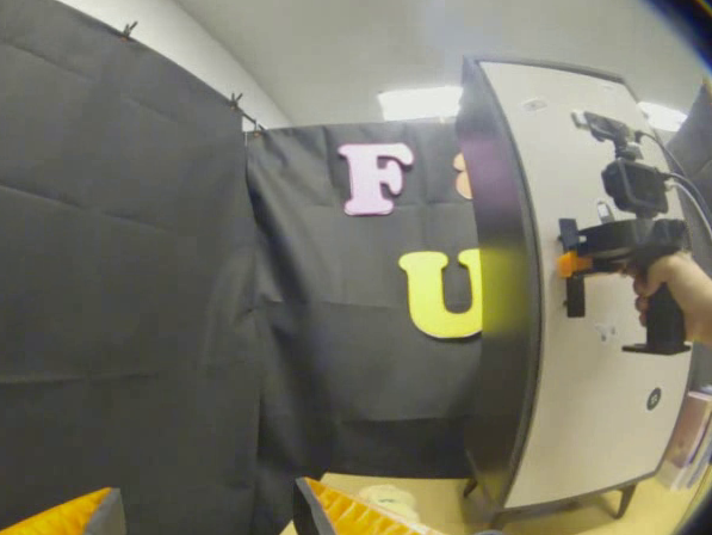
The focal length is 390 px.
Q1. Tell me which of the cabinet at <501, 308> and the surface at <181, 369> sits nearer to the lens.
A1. the cabinet at <501, 308>

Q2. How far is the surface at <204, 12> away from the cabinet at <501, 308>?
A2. ~120.0 in

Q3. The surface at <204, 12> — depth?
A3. ~87.8 in

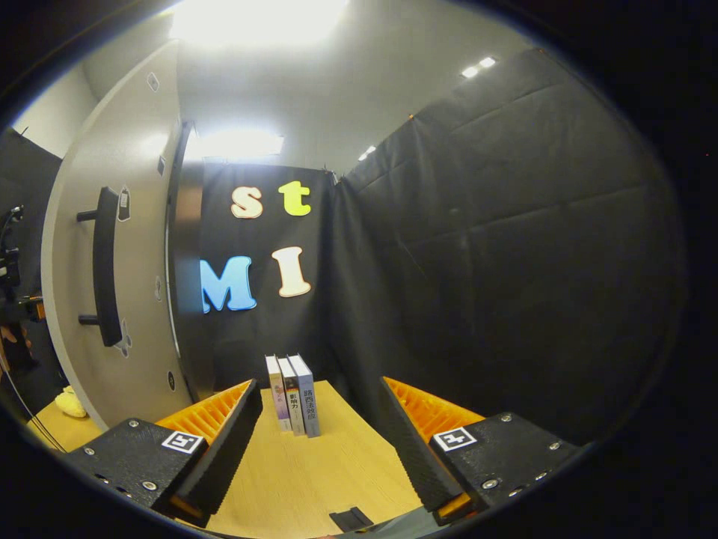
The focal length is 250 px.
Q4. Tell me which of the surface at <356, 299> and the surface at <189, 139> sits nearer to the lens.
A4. the surface at <189, 139>

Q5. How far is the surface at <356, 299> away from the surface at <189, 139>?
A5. ~39.3 in

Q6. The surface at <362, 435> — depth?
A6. ~20.7 in

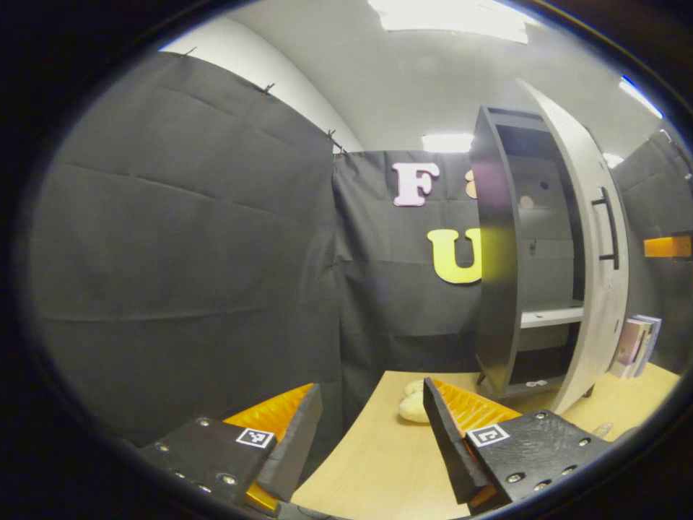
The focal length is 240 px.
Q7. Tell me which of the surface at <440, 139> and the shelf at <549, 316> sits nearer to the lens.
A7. the shelf at <549, 316>

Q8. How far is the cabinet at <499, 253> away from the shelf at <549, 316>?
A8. ~9.9 in

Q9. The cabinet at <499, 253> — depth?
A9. ~21.1 in

